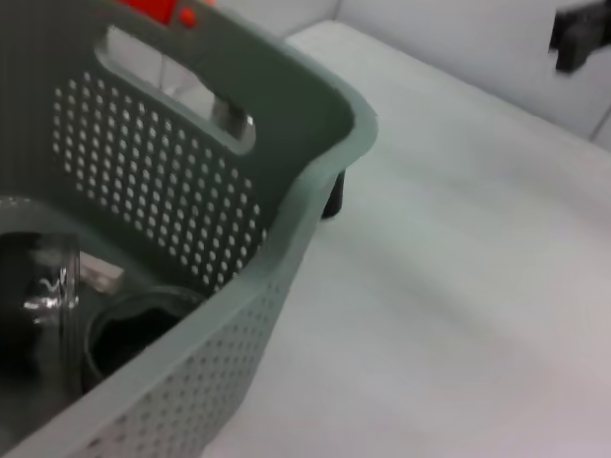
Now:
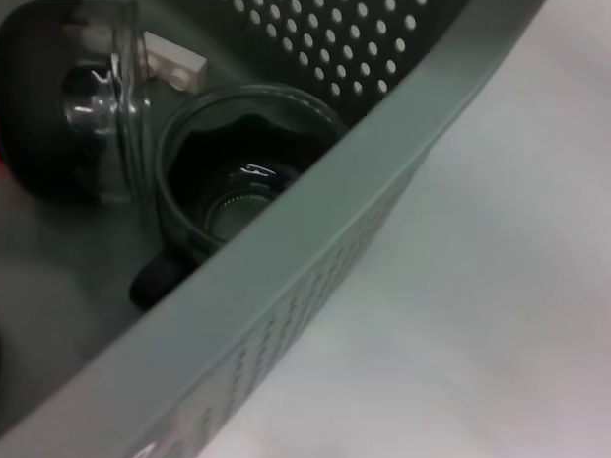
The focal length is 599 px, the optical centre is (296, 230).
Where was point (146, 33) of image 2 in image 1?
[81, 254]
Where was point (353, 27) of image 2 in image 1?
[225, 250]
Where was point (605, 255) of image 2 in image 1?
[415, 407]
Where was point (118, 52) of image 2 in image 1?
[65, 267]
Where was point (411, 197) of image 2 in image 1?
[274, 367]
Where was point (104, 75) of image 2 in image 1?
[54, 283]
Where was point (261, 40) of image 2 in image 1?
[165, 257]
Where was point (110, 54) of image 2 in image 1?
[59, 269]
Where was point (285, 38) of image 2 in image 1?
[181, 256]
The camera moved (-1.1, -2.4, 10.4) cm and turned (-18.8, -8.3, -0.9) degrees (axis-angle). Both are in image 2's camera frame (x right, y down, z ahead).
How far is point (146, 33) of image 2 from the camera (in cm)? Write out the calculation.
In image 1: (81, 254)
Lens distortion: small
Corrected for the turn = (81, 254) rotated by (18.8, 8.3, 0.9) degrees = (170, 53)
Disparity in x = 170 − 146 = 24 px
Pixels from centre = 170 − 296 = -126 px
Depth = (focal length × move right − pixels from centre × move ahead) ÷ disparity = (599 × (-1.1) − (-126) × 10.4) ÷ 24 = (-658.9 − (-1310.4)) ÷ 24 = 651.5 ÷ 24 = 27.1 cm
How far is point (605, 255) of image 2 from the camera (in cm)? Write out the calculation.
In image 1: (415, 407)
Lens distortion: small
Corrected for the turn = (415, 407) rotated by (18.8, 8.3, 0.9) degrees = (501, 211)
Disparity in x = 501 − 605 = -104 px
Pixels from centre = 501 − 296 = 205 px
Depth = (focal length × move right − pixels from centre × move ahead) ÷ disparity = (599 × (-1.1) − 205 × 10.4) ÷ (-104) = (-658.9 − 2132) ÷ (-104) = -2790.9 ÷ (-104) = 26.8 cm
